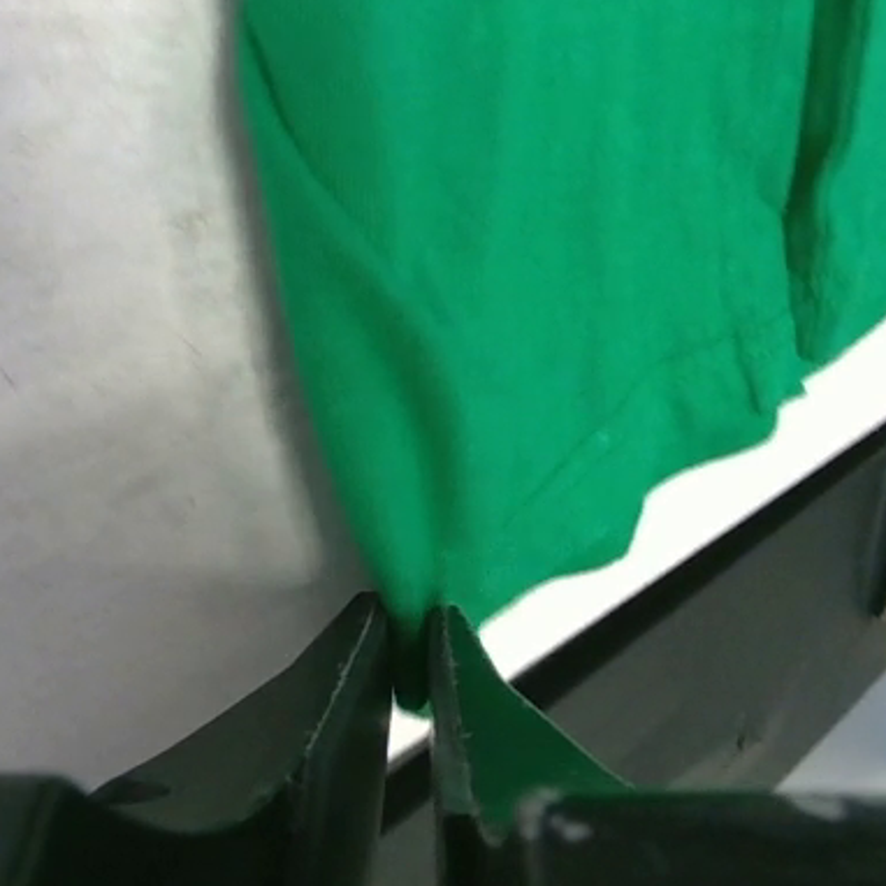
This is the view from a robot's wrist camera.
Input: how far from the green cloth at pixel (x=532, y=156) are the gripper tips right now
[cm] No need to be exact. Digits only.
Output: 7
